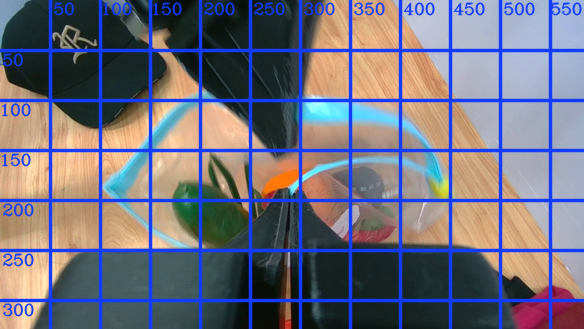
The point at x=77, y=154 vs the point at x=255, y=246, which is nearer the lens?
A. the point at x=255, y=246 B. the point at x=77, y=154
A.
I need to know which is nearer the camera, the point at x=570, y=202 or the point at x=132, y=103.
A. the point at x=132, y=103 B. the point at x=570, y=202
B.
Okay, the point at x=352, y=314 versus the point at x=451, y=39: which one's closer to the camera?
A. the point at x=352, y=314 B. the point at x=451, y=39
A.
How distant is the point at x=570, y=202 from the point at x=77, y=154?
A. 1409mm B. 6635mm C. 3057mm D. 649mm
D.
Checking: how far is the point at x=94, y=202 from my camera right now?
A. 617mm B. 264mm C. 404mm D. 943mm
C.
